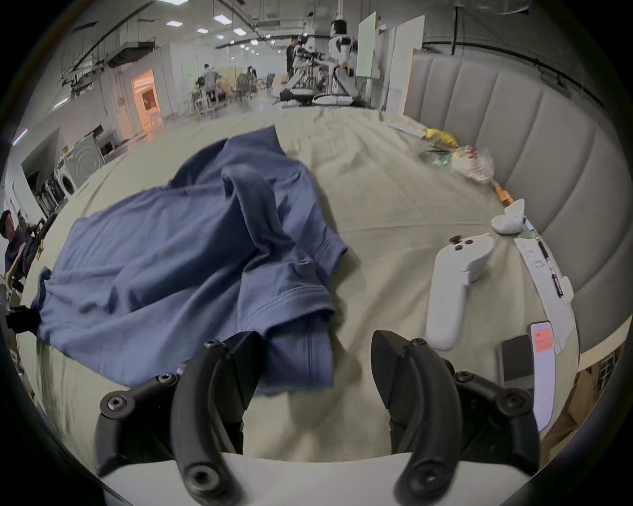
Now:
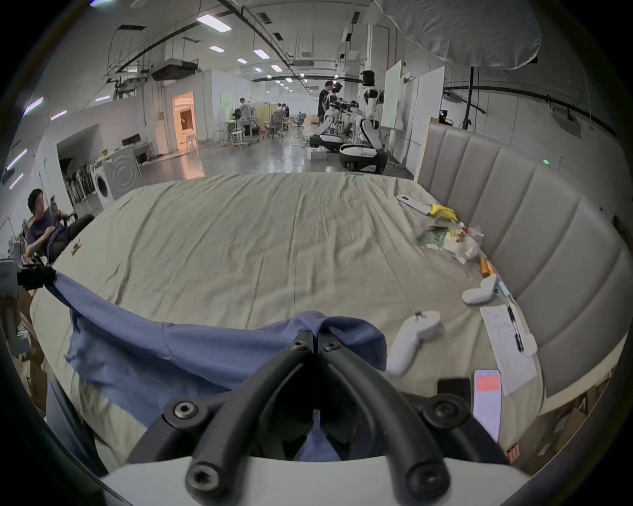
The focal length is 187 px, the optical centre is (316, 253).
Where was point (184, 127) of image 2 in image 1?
[147, 108]
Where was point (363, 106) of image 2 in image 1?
[336, 54]
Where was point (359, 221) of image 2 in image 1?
[341, 139]
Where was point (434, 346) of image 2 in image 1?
[482, 291]
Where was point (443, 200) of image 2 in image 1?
[438, 128]
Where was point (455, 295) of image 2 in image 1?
[484, 221]
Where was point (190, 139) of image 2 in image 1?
[154, 117]
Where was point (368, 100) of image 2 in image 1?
[340, 47]
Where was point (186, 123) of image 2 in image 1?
[149, 103]
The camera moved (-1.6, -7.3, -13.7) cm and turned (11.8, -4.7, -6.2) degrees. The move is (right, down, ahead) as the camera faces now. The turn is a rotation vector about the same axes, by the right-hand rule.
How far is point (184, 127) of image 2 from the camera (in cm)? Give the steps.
In image 1: (147, 108)
Lens distortion: too large to triangulate
Depth by eye ~ 467.5 cm
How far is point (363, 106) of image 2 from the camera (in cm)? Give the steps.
In image 1: (336, 54)
Lens distortion: too large to triangulate
Depth by eye ~ 204.5 cm
